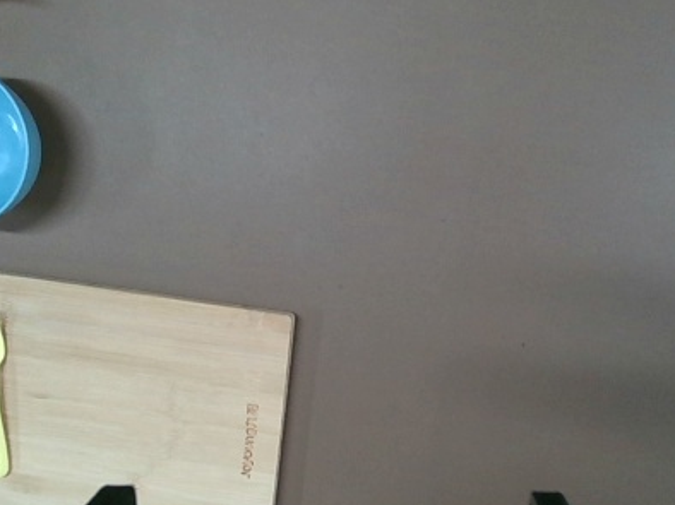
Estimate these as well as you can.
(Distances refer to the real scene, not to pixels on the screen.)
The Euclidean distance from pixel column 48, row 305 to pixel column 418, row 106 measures 0.37 m.
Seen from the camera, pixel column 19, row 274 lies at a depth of 0.62 m.
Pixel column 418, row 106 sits 0.56 m from the camera.
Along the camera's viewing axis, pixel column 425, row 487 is 0.59 m out.
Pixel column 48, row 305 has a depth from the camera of 0.60 m.
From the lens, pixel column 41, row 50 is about 0.60 m away.
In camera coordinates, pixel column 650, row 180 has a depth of 0.54 m.
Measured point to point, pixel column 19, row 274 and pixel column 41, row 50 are 0.20 m apart.
